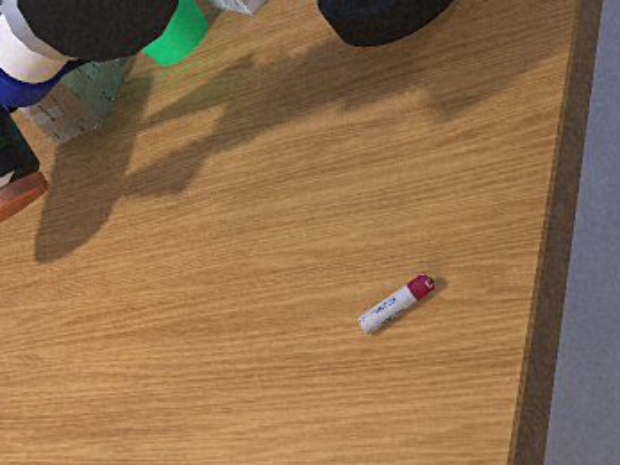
Depth to the battery at x=397, y=303, please. Use millimetres.
=> 572
Depth to the point at x=20, y=464, please. Use millimetres.
=> 690
Depth to the point at x=86, y=104, please. Use millimetres.
=> 924
Depth to the point at x=343, y=428, please. Use millimetres.
=> 551
